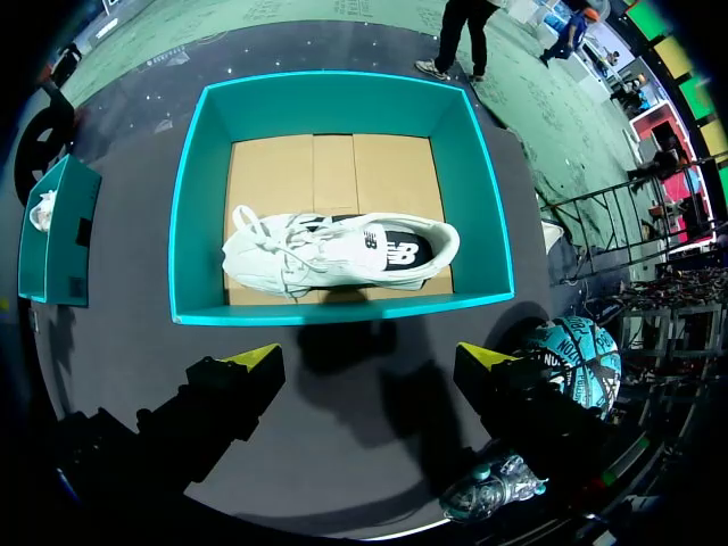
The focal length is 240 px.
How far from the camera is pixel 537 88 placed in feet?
5.75

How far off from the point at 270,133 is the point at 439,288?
37.5 cm

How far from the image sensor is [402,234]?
0.964ft

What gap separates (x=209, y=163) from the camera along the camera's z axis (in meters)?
0.26

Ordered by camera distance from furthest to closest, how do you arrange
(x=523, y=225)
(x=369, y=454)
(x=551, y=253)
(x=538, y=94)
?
(x=538, y=94), (x=551, y=253), (x=523, y=225), (x=369, y=454)

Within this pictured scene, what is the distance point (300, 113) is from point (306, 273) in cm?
24.6

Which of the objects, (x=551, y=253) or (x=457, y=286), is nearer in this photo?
(x=457, y=286)

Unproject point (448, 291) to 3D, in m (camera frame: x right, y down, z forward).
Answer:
(0.127, 0.047, 0.369)

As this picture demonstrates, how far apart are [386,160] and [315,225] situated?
20.0 cm

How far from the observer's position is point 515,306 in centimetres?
40.2

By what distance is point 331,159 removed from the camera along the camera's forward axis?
1.184 feet

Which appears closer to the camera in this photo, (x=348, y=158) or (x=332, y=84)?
(x=332, y=84)

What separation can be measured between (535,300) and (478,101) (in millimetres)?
1841

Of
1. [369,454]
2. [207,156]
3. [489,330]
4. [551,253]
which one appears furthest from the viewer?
[551,253]

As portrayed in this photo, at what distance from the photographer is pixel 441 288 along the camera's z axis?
0.37 meters

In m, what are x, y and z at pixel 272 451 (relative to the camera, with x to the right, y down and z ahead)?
(-0.162, 0.316, 0.288)

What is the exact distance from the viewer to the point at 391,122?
348 mm

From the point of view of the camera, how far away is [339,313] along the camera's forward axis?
213mm

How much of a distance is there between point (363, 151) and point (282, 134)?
0.461 feet

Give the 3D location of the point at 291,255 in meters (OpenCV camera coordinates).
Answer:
(-0.079, -0.007, 0.237)

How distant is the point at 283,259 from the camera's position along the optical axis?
244 mm

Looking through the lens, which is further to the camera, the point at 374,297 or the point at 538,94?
the point at 538,94

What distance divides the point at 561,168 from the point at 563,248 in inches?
30.33
